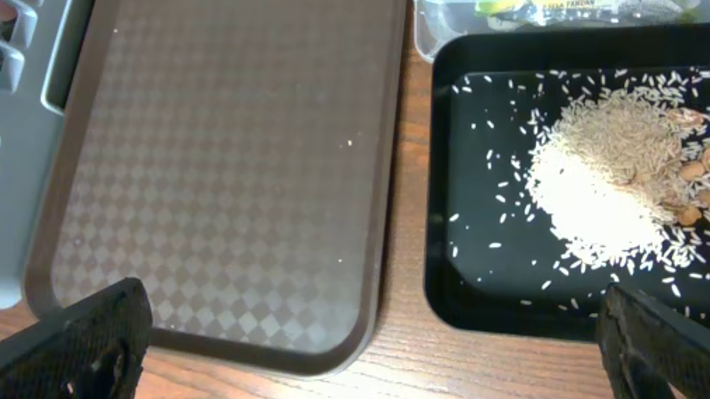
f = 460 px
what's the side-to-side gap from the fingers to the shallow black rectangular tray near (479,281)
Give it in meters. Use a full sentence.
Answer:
To line the gripper up with the shallow black rectangular tray near (479,281), it needs to move 0.072 m right.
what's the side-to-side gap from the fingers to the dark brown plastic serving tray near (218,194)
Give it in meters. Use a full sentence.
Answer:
To line the gripper up with the dark brown plastic serving tray near (218,194), it needs to move 0.120 m left.
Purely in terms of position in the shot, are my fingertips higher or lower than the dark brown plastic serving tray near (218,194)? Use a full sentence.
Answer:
In the shot, the fingertips appear lower than the dark brown plastic serving tray near (218,194).
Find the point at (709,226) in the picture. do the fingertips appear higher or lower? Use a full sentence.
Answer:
The fingertips are lower in the picture.
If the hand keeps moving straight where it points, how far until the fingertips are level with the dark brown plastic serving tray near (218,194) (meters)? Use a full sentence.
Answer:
To be level with the dark brown plastic serving tray near (218,194), the gripper must still advance 0.242 m.
